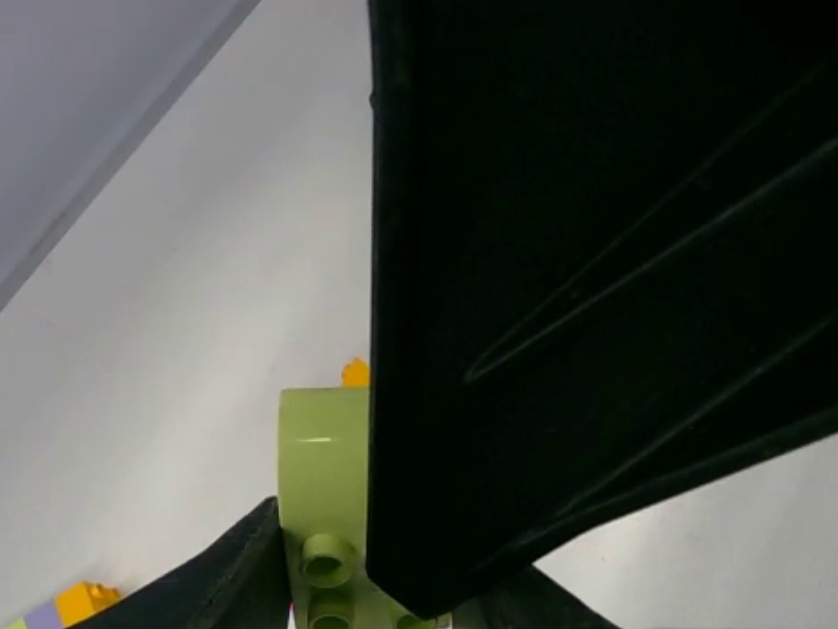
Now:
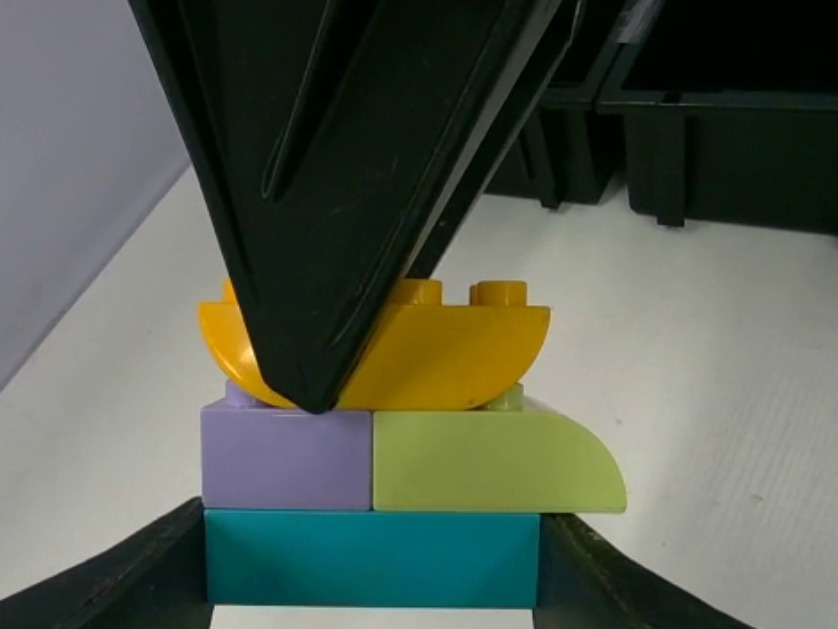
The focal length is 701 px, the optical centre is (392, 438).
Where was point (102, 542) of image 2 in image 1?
[147, 453]
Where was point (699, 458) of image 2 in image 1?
hidden
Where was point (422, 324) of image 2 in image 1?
moved
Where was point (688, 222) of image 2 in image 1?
hidden
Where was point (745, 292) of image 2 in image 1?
hidden
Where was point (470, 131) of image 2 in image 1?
moved
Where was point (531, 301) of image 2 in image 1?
hidden
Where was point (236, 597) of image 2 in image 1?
moved
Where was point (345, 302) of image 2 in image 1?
moved
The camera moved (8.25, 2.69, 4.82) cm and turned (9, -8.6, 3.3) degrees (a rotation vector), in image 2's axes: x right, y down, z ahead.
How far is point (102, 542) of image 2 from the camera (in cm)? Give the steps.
Same point in image 1: (147, 453)
Lens distortion: small
Corrected for the turn = (147, 453) rotated by (-9, 8.6, -3.3) degrees = (261, 573)
Disparity in x = 261 - 102 = 159 px
Pixels from centre = 261 - 392 = -131 px
Depth = (focal length × move right - pixels from centre × move ahead) / disparity = (701 × 8.25 - (-131) × 4.82) / 159 = (5783.25 - (-631.42)) / 159 = 6414.67 / 159 = 40.3 cm
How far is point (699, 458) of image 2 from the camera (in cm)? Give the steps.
Same point in image 1: hidden, so can't triangulate
Depth by eye ≈ 30.7 cm
